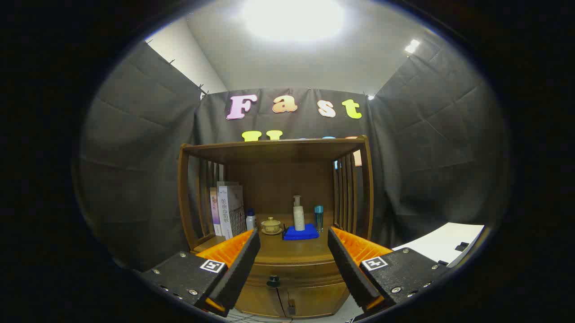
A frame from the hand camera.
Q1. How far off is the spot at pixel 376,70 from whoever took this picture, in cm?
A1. 184.4 cm

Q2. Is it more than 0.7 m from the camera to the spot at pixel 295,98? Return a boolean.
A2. true

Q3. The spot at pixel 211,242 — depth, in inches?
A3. 16.2 in

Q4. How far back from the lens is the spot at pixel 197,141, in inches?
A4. 42.0 in

